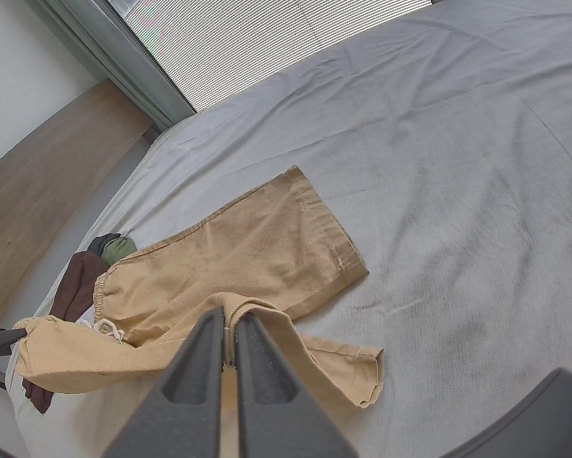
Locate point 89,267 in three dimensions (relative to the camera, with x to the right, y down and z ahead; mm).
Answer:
(-458, 114, 455)

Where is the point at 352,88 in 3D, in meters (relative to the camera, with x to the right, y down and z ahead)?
(0.169, -0.317, 0.505)

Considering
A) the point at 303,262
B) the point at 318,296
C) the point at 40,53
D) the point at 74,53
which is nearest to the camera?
the point at 318,296

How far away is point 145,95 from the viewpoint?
1005 millimetres

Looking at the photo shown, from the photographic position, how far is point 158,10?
738mm

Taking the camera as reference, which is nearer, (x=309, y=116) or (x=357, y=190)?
(x=357, y=190)

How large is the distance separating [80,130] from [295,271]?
3.894 ft

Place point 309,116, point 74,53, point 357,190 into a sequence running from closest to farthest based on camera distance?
point 357,190 < point 309,116 < point 74,53

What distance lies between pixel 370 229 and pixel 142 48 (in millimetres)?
1388

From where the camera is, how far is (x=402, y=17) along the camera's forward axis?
64.9 cm

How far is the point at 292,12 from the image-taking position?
78.3cm

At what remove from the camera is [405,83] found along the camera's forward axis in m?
0.418

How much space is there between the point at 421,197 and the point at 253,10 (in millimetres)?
1061

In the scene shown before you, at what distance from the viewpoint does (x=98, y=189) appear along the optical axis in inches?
34.53

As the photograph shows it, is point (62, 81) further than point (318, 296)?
Yes

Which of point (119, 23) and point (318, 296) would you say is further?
point (119, 23)

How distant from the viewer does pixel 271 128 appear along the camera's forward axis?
56.5 centimetres

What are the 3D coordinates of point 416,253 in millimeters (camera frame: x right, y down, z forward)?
(135, 28, 244)

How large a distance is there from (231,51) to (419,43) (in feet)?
2.758

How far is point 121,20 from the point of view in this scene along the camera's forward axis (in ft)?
2.448

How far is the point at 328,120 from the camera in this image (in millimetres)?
468

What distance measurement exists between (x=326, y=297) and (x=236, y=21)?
1.156 meters

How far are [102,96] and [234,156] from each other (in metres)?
1.013
